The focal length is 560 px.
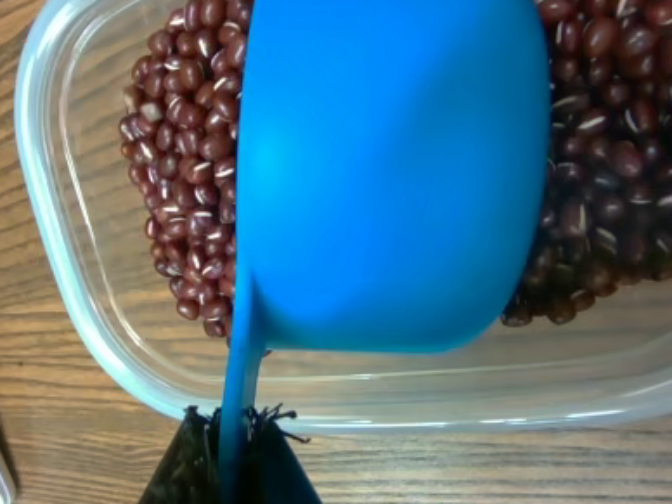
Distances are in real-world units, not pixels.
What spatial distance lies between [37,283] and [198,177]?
0.454ft

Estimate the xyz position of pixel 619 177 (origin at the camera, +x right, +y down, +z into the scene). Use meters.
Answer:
(0.059, -0.016, 0.129)

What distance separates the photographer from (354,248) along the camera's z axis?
9.1cm

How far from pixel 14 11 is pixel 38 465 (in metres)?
0.219

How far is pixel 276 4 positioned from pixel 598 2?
0.070m

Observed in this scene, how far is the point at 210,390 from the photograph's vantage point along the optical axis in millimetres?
144

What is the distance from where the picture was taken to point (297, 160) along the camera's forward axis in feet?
0.290

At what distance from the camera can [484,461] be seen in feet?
0.668

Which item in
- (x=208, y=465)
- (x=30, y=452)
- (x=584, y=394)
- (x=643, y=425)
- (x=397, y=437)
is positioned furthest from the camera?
(x=30, y=452)

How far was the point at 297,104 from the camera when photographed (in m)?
0.089

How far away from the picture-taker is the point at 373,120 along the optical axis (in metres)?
0.090

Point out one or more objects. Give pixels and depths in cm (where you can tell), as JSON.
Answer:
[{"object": "scoop", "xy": [388, 158], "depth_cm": 9.0}, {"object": "clear tub", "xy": [68, 297]}]

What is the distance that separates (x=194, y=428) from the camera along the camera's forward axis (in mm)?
82

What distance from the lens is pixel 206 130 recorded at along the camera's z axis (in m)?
0.145

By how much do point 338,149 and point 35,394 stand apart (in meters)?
0.240

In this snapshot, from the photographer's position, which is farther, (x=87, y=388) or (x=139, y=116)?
(x=87, y=388)

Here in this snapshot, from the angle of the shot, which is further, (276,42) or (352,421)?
(352,421)

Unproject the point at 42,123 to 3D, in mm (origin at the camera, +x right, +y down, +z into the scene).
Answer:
(-74, -32, 131)
